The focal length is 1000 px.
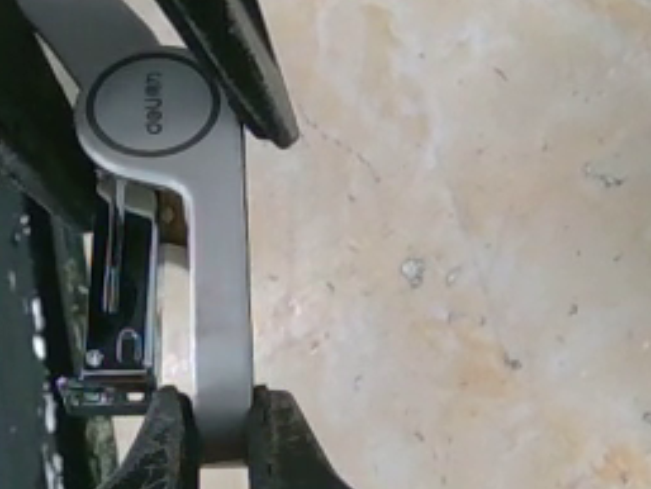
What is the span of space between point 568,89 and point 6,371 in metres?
0.305

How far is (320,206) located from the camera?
1.076ft

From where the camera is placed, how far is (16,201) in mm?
473

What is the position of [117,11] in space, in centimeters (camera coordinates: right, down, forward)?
(-3.4, -3.8, 16.3)

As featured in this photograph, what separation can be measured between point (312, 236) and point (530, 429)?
0.333 feet

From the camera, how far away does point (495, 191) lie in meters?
0.279

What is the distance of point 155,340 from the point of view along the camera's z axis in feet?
0.451

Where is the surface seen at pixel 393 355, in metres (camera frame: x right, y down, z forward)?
(0.020, 0.033, 0.298)

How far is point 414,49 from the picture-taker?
0.307 metres

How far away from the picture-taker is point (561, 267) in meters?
0.262

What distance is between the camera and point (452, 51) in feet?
0.973

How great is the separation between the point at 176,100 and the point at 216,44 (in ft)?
0.050

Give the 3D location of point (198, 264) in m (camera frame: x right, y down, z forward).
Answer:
(-0.018, 0.003, 0.139)

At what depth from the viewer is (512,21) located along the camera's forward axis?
282mm

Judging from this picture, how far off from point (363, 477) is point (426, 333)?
4.9 centimetres

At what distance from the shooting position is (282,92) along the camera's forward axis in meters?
0.160

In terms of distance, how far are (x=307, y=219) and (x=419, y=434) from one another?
83 millimetres
